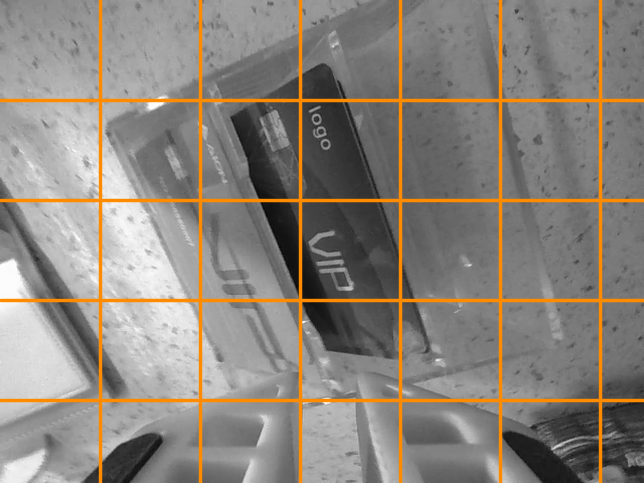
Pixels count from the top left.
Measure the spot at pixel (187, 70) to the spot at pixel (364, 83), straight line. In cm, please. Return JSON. {"estimate_cm": 6.7}
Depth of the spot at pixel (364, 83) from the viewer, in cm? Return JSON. {"estimate_cm": 15.1}
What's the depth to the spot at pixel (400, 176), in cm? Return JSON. {"estimate_cm": 16.0}
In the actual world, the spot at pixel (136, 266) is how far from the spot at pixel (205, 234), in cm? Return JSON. {"estimate_cm": 4.9}
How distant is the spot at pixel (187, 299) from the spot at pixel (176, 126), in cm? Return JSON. {"estimate_cm": 7.8}
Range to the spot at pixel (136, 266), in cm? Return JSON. {"estimate_cm": 16.4}
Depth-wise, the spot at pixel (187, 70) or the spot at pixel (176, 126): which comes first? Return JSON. {"estimate": "spot at pixel (176, 126)"}
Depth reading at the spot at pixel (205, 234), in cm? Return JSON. {"estimate_cm": 13.5}
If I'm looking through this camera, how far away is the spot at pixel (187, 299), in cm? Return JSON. {"estimate_cm": 16.8}
